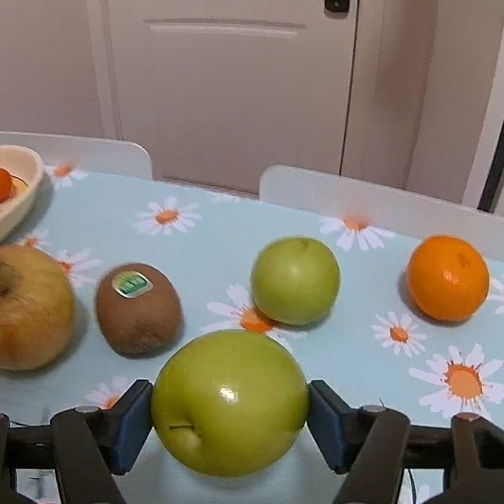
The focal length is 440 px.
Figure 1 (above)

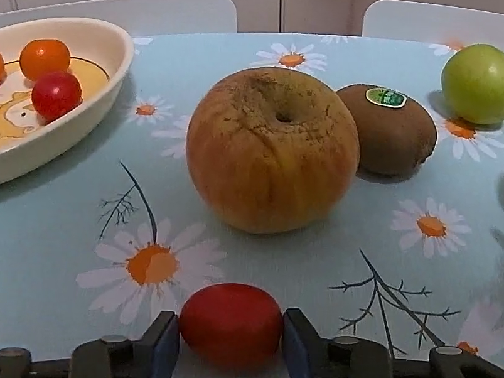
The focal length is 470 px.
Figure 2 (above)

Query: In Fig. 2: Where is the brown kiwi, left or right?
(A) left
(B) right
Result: B
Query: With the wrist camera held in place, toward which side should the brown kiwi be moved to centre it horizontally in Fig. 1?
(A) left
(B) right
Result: B
